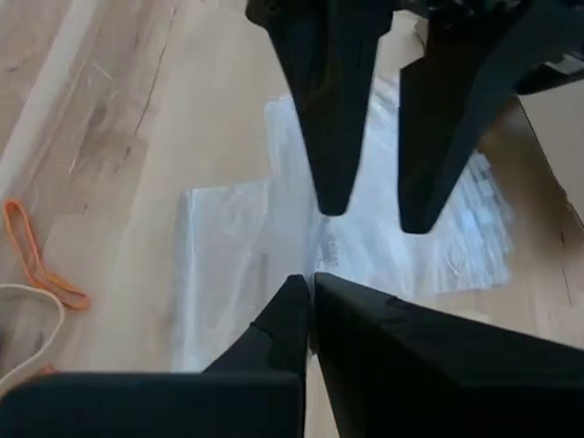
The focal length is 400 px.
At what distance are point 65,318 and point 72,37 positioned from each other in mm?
211

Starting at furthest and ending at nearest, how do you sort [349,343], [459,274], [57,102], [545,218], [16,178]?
[545,218] → [459,274] → [57,102] → [16,178] → [349,343]

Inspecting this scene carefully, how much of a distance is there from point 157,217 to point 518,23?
0.216m

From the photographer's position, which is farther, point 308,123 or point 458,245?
point 458,245

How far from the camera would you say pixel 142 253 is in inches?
9.68

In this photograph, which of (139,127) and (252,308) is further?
(139,127)

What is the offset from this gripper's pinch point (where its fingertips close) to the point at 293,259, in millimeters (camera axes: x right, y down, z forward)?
(-4, 9, 163)

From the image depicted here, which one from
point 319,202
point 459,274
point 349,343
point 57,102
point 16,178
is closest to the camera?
point 349,343

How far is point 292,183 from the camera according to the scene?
0.294 meters

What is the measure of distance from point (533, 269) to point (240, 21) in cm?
32.1

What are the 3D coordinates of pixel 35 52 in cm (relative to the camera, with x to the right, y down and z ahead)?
(-18.8, -12.2, 27.6)

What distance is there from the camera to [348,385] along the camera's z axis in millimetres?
73

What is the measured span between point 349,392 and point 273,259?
7.77 inches

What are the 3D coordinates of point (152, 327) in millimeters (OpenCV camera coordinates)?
(-84, 66, 232)

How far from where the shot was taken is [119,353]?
8.73 inches

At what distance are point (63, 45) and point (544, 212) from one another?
1.362 ft

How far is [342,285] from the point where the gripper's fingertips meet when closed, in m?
0.015

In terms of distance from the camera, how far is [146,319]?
0.763 feet

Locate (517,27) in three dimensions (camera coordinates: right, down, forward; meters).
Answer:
(0.067, -0.057, 0.120)

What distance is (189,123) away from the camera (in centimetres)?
28.9

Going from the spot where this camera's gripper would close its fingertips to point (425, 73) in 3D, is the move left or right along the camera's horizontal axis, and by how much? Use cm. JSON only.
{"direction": "right", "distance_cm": 4.6}

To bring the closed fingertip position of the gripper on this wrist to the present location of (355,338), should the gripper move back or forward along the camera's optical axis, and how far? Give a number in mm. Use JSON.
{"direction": "back", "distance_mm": 40}

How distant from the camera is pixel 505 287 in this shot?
1.021 feet

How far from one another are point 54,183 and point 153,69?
4.56 inches

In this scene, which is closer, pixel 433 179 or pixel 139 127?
pixel 433 179

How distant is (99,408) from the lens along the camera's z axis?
1.35 inches

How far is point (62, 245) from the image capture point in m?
0.234
